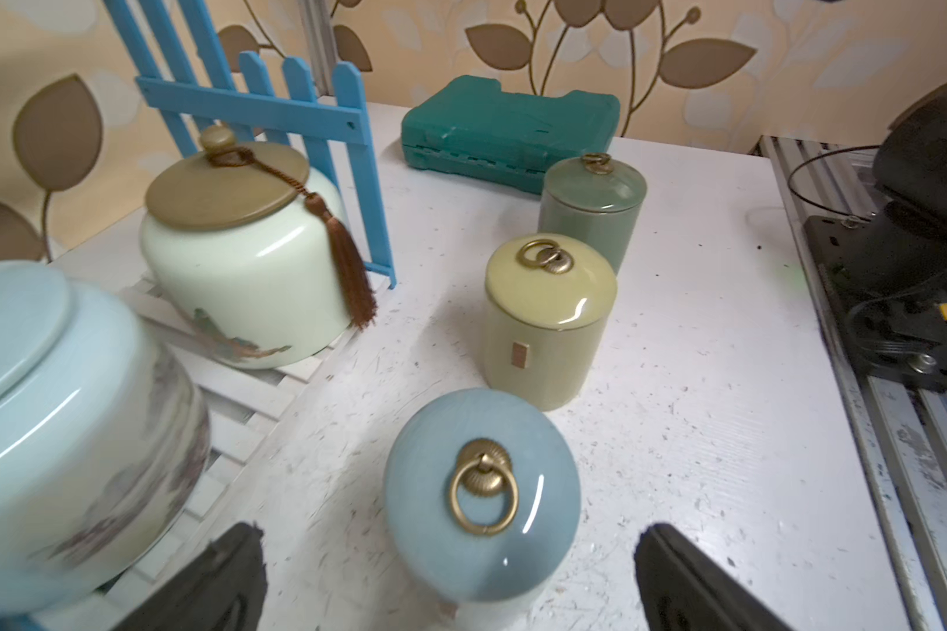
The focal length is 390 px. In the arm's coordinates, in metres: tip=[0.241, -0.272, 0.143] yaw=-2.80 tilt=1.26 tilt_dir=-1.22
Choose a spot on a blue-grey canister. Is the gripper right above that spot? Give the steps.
Blue-grey canister: at (479, 470)
Spot straight below the gripper: (460, 599)
Gap right in the picture ≈ 0.008 m
Gap up in the picture ≈ 0.035 m
Picture right, in the arm's axes = (cos(yaw), sin(yaw)) = (cos(-2.80), sin(-2.80)) = (-0.942, -0.335)
Picture up, in the arm's axes = (-sin(yaw), cos(yaw)) = (0.335, -0.942)
Move = gap right × picture right + gap up × picture up = 0.008 × (-0.942, -0.335) + 0.035 × (0.335, -0.942) = (0.004, -0.036) m
Target = tip + move = (0.241, -0.272) + (0.004, -0.036) = (0.245, -0.308) m
Length of the move = √(0.004² + (-0.036)²) = 0.036 m
Lined up (within 0.02 m)? 0.036 ≥ 0.02, so no
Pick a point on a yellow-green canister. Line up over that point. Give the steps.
Yellow-green canister: at (549, 278)
Spot straight below the gripper: (460, 599)
Gap right in the picture ≈ 0.053 m
Gap up in the picture ≈ 0.143 m
Picture right, in the arm's axes = (cos(yaw), sin(yaw)) = (cos(-2.80), sin(-2.80)) = (-0.942, -0.335)
Picture up, in the arm's axes = (-sin(yaw), cos(yaw)) = (0.335, -0.942)
Move = gap right × picture right + gap up × picture up = 0.053 × (-0.942, -0.335) + 0.143 × (0.335, -0.942) = (-0.002, -0.152) m
Target = tip + move = (0.241, -0.272) + (-0.002, -0.152) = (0.239, -0.424) m
Length of the move = √((-0.002)² + (-0.152)²) = 0.152 m
Lined up before moving (within 0.02 m)? 0.152 ≥ 0.02, so no
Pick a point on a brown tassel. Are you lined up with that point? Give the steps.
Brown tassel: at (235, 157)
Spot straight below the gripper: (460, 599)
Gap right in the picture ≈ -0.134 m
Gap up in the picture ≈ 0.206 m
Picture right, in the arm's axes = (cos(yaw), sin(yaw)) = (cos(-2.80), sin(-2.80)) = (-0.942, -0.335)
Picture up, in the arm's axes = (-sin(yaw), cos(yaw)) = (0.335, -0.942)
Move = gap right × picture right + gap up × picture up = -0.134 × (-0.942, -0.335) + 0.206 × (0.335, -0.942) = (0.195, -0.149) m
Target = tip + move = (0.241, -0.272) + (0.195, -0.149) = (0.436, -0.421) m
Length of the move = √(0.195² + (-0.149)²) = 0.245 m
Lined up (within 0.02 m)? 0.245 ≥ 0.02, so no
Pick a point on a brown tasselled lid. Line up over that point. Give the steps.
Brown tasselled lid: at (200, 198)
Spot straight below the gripper: (460, 599)
Gap right in the picture ≈ -0.145 m
Gap up in the picture ≈ 0.174 m
Picture right, in the arm's axes = (cos(yaw), sin(yaw)) = (cos(-2.80), sin(-2.80)) = (-0.942, -0.335)
Picture up, in the arm's axes = (-sin(yaw), cos(yaw)) = (0.335, -0.942)
Move = gap right × picture right + gap up × picture up = -0.145 × (-0.942, -0.335) + 0.174 × (0.335, -0.942) = (0.195, -0.115) m
Target = tip + move = (0.241, -0.272) + (0.195, -0.115) = (0.436, -0.387) m
Length of the move = √(0.195² + (-0.115)²) = 0.226 m
Lined up before moving (within 0.02 m)? 0.226 ≥ 0.02, so no
